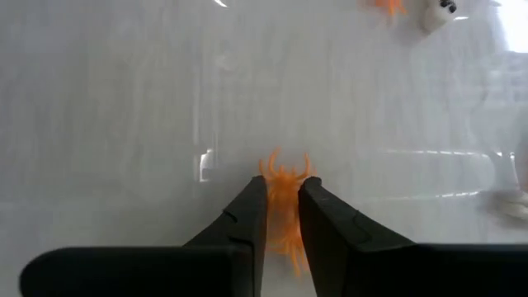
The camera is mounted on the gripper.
Input: To get the tool pointing straight at the orange leggy trinket at (285, 174), which way do I go and by how much? Answer in a sentence.
Output: The offset is 0.1 centimeters left and 0.5 centimeters up.
Input: How far to go forward till I'm level with the orange leggy trinket at (285, 174)? Tell me briefly.
Output: Estimated 0.6 centimeters.
